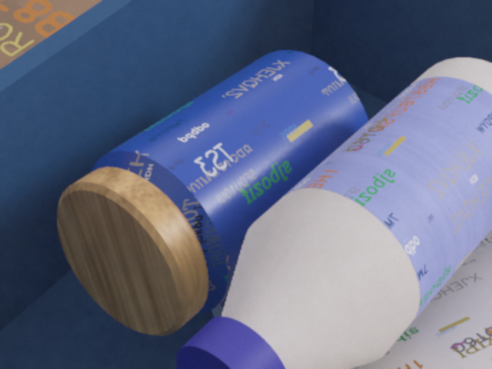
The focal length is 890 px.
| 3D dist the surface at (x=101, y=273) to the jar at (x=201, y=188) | 51 millimeters |
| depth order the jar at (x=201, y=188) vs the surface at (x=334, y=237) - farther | the jar at (x=201, y=188) |
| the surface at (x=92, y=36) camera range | 331 millimeters |
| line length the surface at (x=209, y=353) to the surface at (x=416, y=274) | 66 millimeters |
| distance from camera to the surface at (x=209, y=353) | 231 millimeters |
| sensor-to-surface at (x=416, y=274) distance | 255 millimeters |
